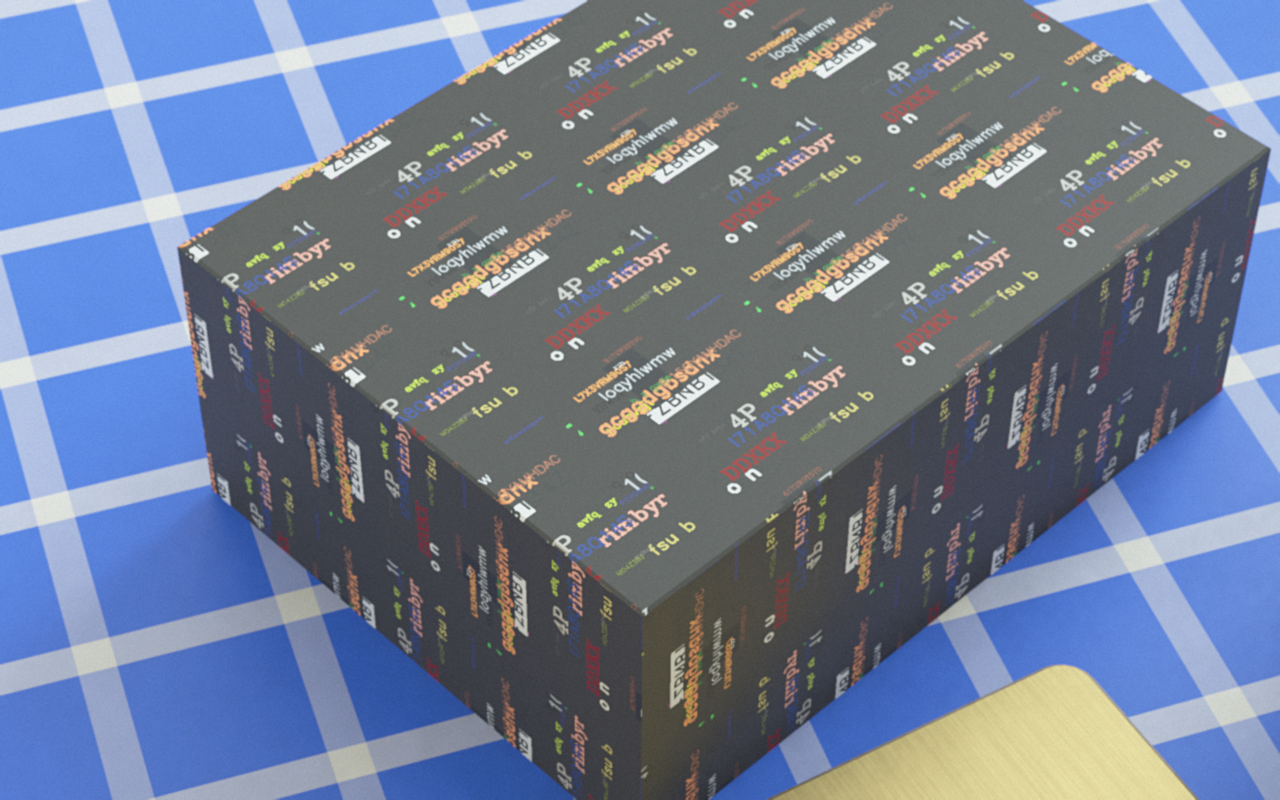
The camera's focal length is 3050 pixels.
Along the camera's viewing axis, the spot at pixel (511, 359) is 736mm out.
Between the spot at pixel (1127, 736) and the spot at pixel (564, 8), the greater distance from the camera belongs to the spot at pixel (564, 8).
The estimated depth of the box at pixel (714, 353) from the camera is 738mm.
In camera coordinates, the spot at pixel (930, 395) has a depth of 728mm.
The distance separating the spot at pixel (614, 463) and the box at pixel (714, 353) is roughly 44mm.
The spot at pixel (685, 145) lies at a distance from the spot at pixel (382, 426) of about 120mm.
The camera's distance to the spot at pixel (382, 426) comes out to 730mm.
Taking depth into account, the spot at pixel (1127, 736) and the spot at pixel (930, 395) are 104mm apart.
